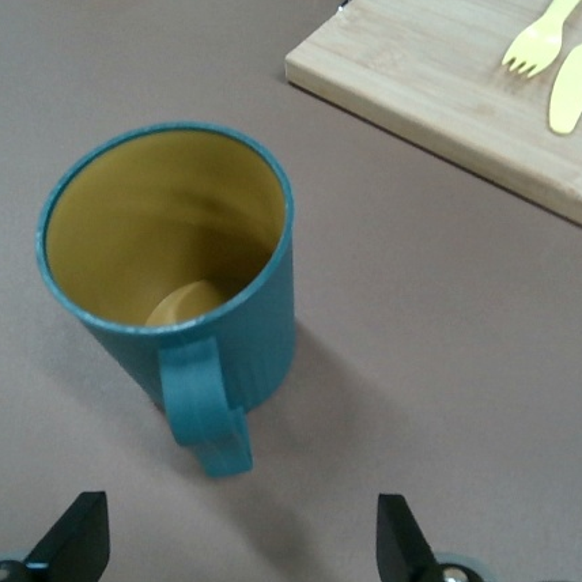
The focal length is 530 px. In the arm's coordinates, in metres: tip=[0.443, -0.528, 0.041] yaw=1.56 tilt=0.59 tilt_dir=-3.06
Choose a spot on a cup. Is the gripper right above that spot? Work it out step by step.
Cup: pixel (163, 240)
Where the gripper would land: (258, 548)
Error right in the picture ≈ -0.036 m
Error up in the picture ≈ 0.120 m
Picture right, in the arm's axes = (cos(yaw), sin(yaw)) = (cos(1.56), sin(1.56)) = (0.011, 1.000)
Picture up, in the arm's axes = (-sin(yaw), cos(yaw)) = (-1.000, 0.011)
Move = error right × picture right + error up × picture up = -0.036 × (0.011, 1.000) + 0.120 × (-1.000, 0.011) = (-0.120, -0.035) m
Goal = tip + move = (0.443, -0.528) + (-0.120, -0.035) = (0.323, -0.563) m
Distance to move = √((-0.120)² + (-0.035)²) = 0.125 m
Lined up (within 0.02 m)? 0.125 ≥ 0.02, so no
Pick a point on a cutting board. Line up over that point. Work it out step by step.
Cutting board: pixel (411, 65)
Where the gripper would land: (258, 548)
Error right in the picture ≈ 0.094 m
Error up in the picture ≈ 0.260 m
Picture right, in the arm's axes = (cos(yaw), sin(yaw)) = (cos(1.56), sin(1.56)) = (0.011, 1.000)
Picture up, in the arm's axes = (-sin(yaw), cos(yaw)) = (-1.000, 0.011)
Move = error right × picture right + error up × picture up = 0.094 × (0.011, 1.000) + 0.260 × (-1.000, 0.011) = (-0.259, 0.097) m
Goal = tip + move = (0.443, -0.528) + (-0.259, 0.097) = (0.184, -0.431) m
Distance to move = √((-0.259)² + 0.097²) = 0.277 m
Lined up to begin with (within 0.02 m)? 0.277 ≥ 0.02, so no
